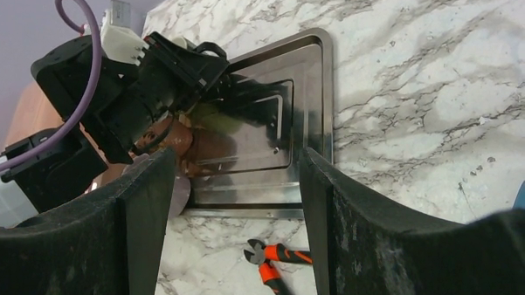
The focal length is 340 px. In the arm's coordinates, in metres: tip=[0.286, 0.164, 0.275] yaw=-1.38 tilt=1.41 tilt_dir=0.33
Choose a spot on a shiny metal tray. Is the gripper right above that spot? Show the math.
Shiny metal tray: pixel (286, 111)
Where the gripper would land: (427, 227)
Gap right in the image ≈ -0.145 m
Gap up in the image ≈ 0.175 m
Image right, in the arm's axes = (cos(yaw), sin(yaw)) = (cos(-1.38), sin(-1.38)) = (0.190, -0.982)
Image up, in the arm's axes = (-sin(yaw), cos(yaw)) = (0.982, 0.190)
Move = gap right · image right + gap up · image up = -0.145 · (0.190, -0.982) + 0.175 · (0.982, 0.190) = (0.144, 0.176) m
Target = tip + move = (0.286, 0.164) + (0.144, 0.176) = (0.430, 0.340) m
Distance to move = √(0.144² + 0.176²) = 0.227 m
Lined up (within 0.02 m)? 0.227 ≥ 0.02, so no
